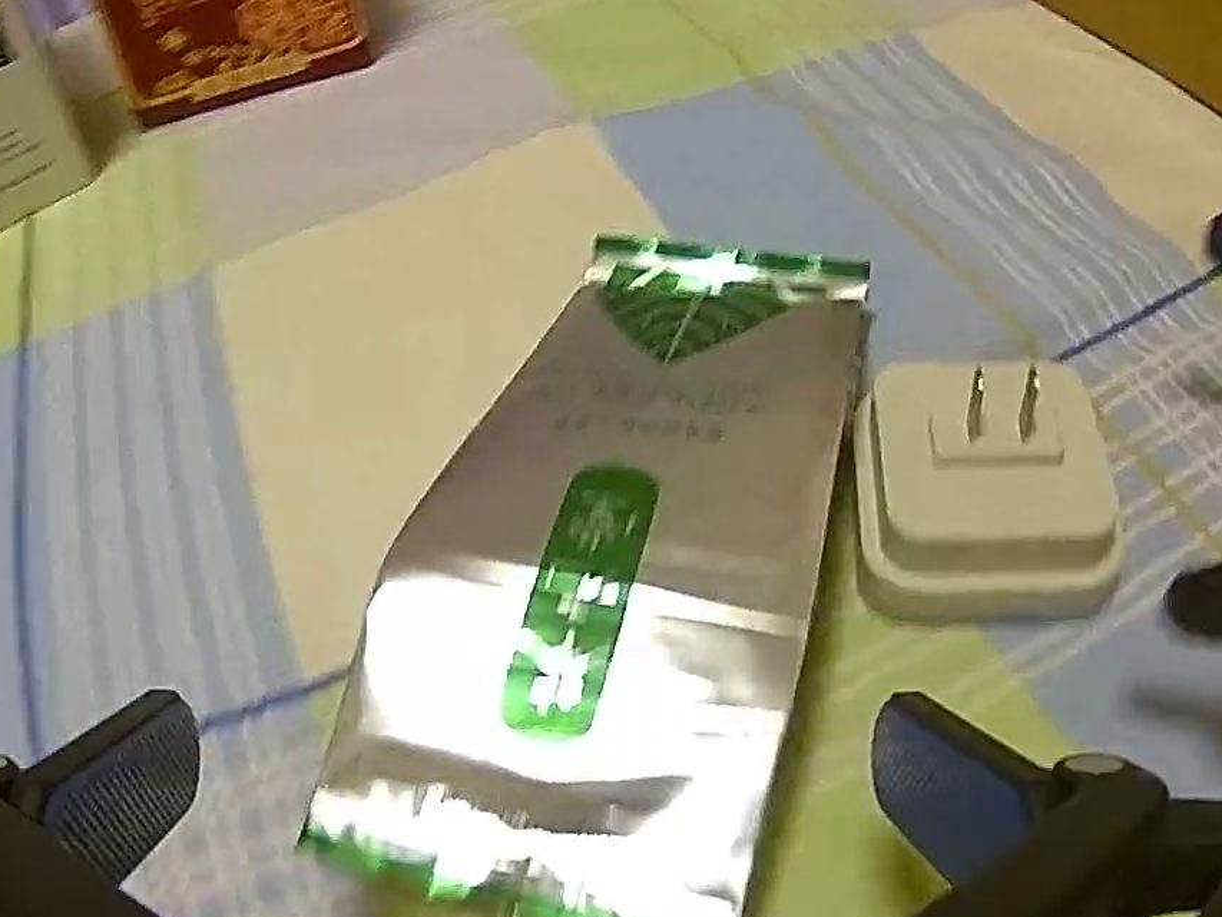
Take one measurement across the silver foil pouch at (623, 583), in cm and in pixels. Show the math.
True span ≈ 8.2 cm
Edge pixels: (400, 532), (807, 625)
Span in the image = √((807 − 400)² + (625 − 532)²) = 417 px
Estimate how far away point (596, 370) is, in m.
0.248
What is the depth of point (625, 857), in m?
0.176
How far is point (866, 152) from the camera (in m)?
0.346
